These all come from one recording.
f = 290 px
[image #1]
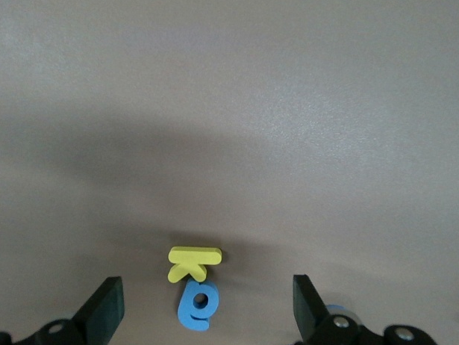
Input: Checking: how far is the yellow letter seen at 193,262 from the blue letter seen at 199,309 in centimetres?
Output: Roughly 3.3 centimetres.
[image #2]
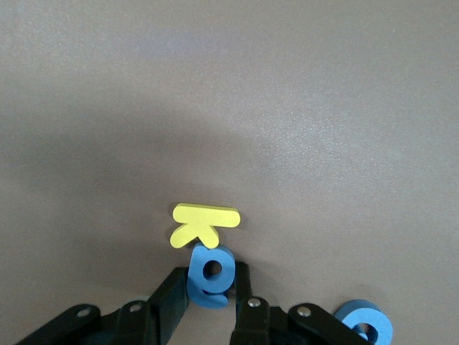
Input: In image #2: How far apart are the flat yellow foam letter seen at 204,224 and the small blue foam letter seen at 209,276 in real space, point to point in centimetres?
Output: Just about 3.0 centimetres.
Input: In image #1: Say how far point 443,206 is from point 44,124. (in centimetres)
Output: Best guess: 26.0 centimetres.
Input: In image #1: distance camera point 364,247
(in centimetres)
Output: Roughly 19.2 centimetres from the viewpoint.
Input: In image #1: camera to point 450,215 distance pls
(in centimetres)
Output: Somewhere near 19.1 centimetres.
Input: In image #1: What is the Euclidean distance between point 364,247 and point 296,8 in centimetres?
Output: Somewhere around 15.7 centimetres.
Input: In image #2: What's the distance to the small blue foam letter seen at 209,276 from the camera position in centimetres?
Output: Looks like 15.1 centimetres.
